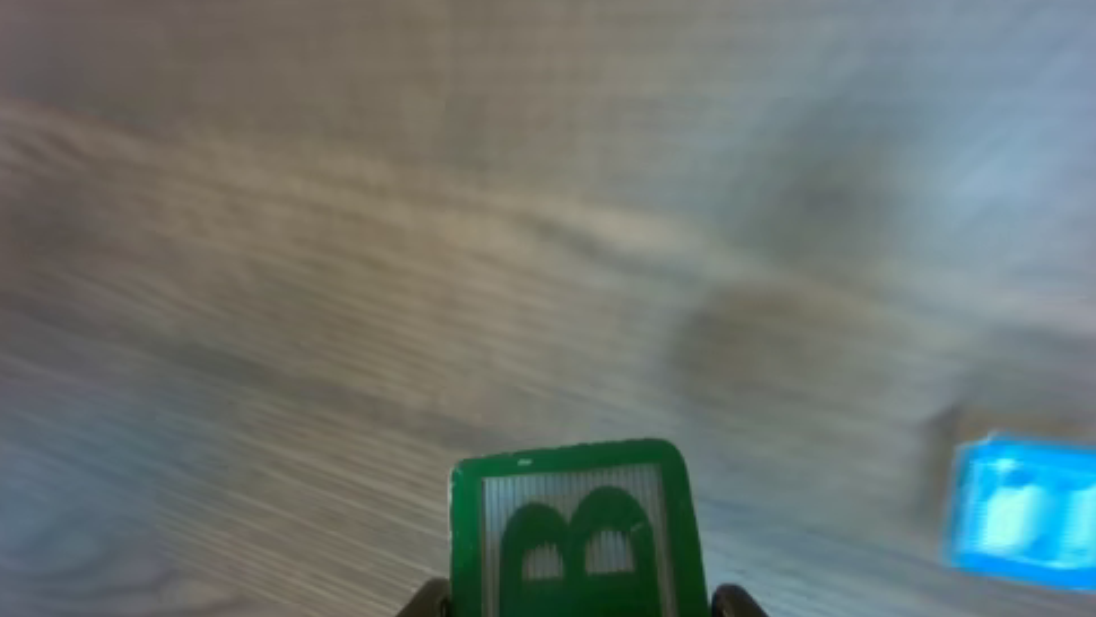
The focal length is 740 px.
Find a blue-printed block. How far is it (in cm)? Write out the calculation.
Position in the image: (1049, 496)
Opposite edges: (1035, 582), (1054, 443)
Size in pixels = √((1054 − 1035)² + (582 − 443)²) = 140 px
Real size ≈ 3.1 cm
Distance from the camera = focal length × real size / size in pixels = 740 × 3.1 / 140 = 16.4 cm
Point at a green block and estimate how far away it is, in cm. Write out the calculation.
Position in the image: (577, 577)
Opposite edges: (454, 587), (701, 563)
Size in pixels = √((701 − 454)² + (587 − 563)²) = 248 px
Real size ≈ 2.9 cm
Distance from the camera = focal length × real size / size in pixels = 740 × 2.9 / 248 = 8.7 cm
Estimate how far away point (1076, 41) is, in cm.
16.5
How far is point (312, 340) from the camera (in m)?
0.244
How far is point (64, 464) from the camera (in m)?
0.291
